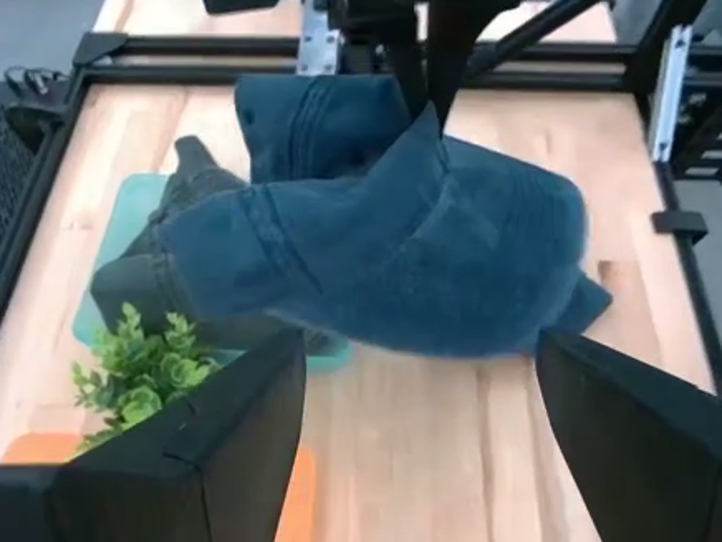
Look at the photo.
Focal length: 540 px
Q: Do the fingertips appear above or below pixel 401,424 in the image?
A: above
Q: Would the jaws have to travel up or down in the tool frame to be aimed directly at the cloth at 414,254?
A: down
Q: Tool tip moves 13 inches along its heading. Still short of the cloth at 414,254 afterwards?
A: no
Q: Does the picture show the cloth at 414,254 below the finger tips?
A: no
